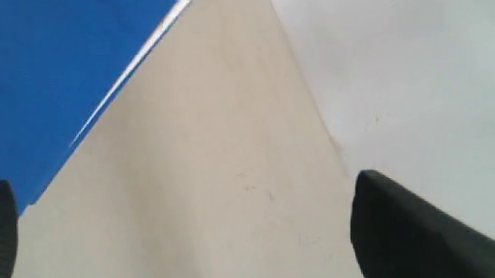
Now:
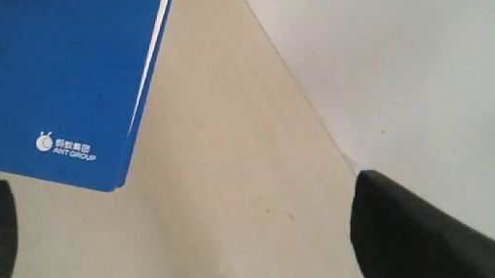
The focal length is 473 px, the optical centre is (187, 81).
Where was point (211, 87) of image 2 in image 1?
[203, 51]
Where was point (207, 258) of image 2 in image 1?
[180, 231]
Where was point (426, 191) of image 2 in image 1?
[412, 184]
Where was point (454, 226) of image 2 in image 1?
on the gripper
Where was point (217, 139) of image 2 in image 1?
[203, 108]
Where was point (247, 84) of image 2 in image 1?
[242, 52]
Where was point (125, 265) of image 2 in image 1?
[92, 230]
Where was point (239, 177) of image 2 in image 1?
[222, 149]
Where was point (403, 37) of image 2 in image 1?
[416, 22]
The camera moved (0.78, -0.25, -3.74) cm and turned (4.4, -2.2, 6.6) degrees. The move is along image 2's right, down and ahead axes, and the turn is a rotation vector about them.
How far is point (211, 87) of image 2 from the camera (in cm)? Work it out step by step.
Same point in image 1: (203, 51)
Lens distortion: small
Without the rotation = (203, 51) rotated by (-4.4, 2.2, -6.6) degrees = (220, 85)
Disparity in x = 220 - 211 = 9 px, too small to triangulate
Depth ≈ 53.9 cm
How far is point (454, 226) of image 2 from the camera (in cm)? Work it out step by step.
Same point in image 1: it moves with the camera, so can't triangulate
Depth ≈ 9.0 cm
